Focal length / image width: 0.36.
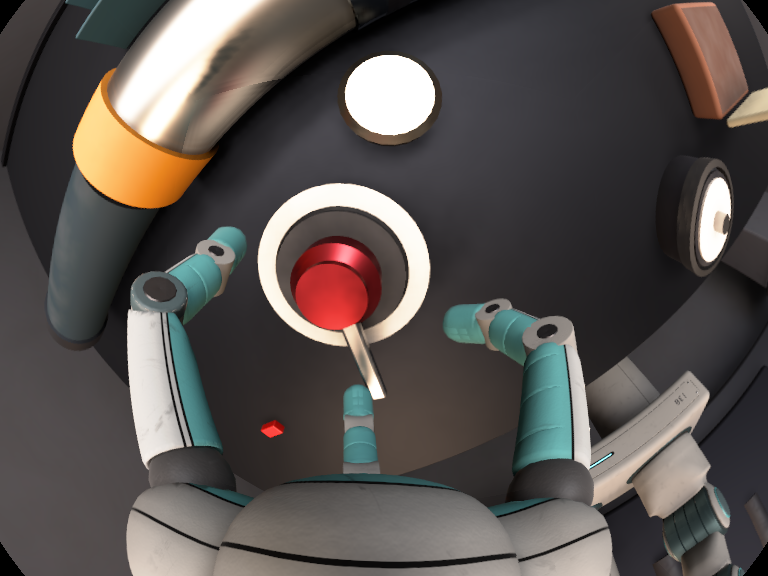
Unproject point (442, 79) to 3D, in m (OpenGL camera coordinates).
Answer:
(0.043, 0.154, -0.162)

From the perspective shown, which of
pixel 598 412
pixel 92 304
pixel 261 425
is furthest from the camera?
pixel 598 412

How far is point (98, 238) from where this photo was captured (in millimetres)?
123

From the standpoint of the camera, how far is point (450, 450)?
1.130 feet

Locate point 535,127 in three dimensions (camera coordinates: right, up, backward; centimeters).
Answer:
(12.1, 12.8, -17.3)

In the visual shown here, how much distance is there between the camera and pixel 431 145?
185 millimetres

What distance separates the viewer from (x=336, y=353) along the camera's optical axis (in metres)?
0.265

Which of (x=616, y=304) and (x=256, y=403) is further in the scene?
(x=256, y=403)

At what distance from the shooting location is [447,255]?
22.2cm

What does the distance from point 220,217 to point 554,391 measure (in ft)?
0.835

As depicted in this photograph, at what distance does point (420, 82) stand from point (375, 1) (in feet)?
0.198

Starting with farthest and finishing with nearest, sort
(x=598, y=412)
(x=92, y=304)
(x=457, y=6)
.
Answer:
(x=598, y=412) → (x=92, y=304) → (x=457, y=6)

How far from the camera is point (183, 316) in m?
0.082

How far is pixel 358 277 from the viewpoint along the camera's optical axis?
0.515ft

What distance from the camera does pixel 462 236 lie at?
0.215 meters

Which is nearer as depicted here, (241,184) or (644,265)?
(241,184)

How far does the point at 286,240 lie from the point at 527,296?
21.4cm

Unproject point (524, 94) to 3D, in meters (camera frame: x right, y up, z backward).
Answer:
(0.111, 0.153, -0.162)

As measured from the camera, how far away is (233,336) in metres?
0.260

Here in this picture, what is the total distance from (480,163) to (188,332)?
0.339m

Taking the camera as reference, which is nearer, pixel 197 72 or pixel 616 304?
pixel 197 72

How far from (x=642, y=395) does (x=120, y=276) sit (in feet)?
2.728

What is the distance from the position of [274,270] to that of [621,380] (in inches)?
26.31
